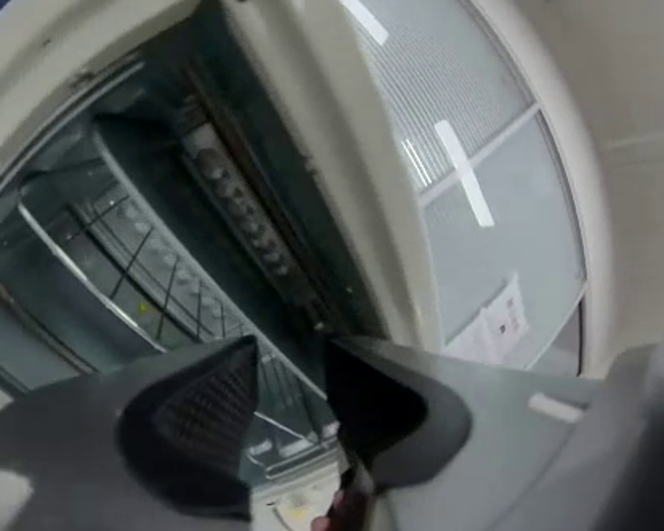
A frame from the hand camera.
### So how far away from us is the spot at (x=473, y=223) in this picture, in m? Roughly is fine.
Looks like 0.85 metres.

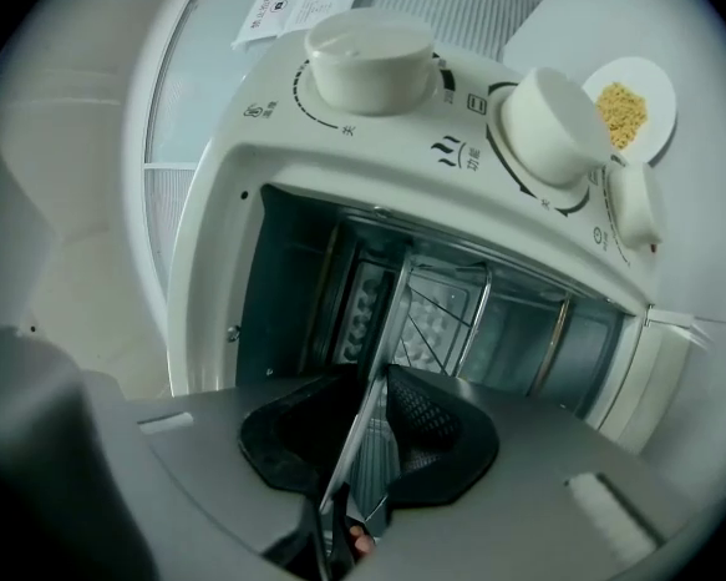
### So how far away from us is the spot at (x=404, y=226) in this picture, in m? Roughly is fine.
Looks like 0.07 metres.

